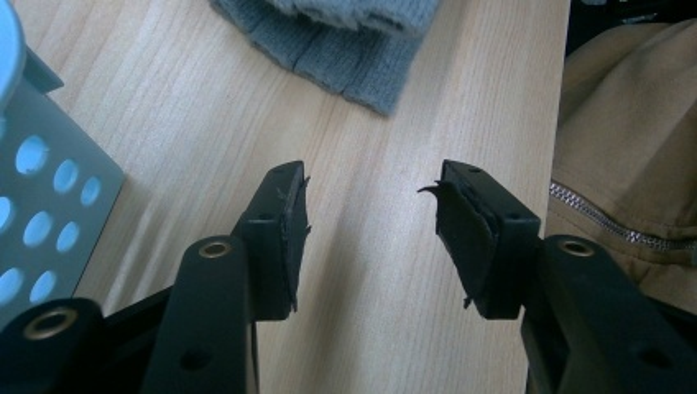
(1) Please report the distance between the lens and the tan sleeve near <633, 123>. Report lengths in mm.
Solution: 201
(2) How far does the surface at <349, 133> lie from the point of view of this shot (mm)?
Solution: 157
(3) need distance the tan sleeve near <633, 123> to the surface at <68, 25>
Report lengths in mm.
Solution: 283
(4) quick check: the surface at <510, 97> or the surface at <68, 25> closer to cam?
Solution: surface at <68, 25>
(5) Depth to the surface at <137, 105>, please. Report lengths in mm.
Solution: 142
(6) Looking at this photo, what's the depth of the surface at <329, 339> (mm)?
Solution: 135
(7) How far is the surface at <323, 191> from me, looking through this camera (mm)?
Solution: 149
